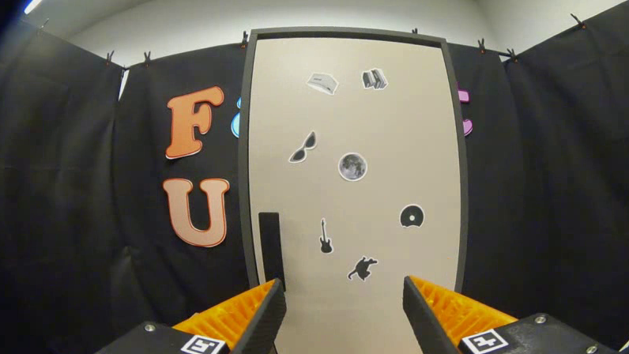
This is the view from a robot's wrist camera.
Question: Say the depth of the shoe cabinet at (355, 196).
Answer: Somewhere near 15.5 inches.

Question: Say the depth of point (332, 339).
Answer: Somewhere near 15.3 inches.

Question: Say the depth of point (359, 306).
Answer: Somewhere near 15.3 inches.

